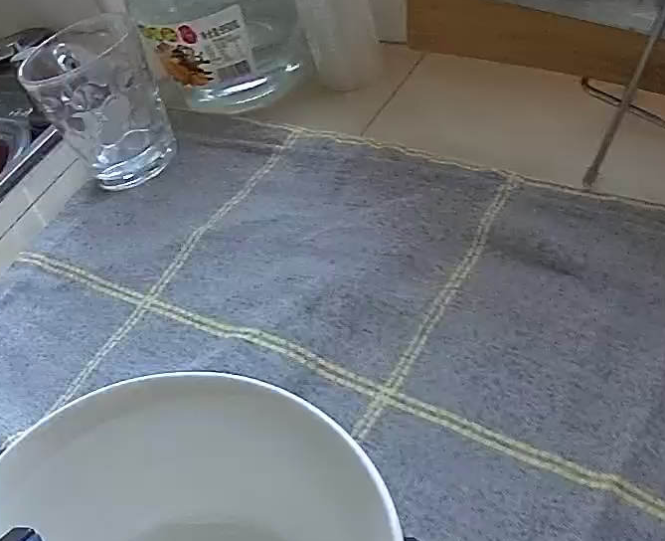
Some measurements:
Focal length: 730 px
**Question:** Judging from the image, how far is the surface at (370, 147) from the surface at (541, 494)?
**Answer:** 23 centimeters

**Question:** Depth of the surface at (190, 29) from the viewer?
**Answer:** 45 centimeters

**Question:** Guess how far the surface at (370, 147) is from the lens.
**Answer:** 43 centimeters

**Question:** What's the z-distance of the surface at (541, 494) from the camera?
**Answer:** 27 centimeters

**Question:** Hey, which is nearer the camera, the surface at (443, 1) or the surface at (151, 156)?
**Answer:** The surface at (443, 1)

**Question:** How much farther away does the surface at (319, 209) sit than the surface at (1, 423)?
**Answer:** 7 centimeters

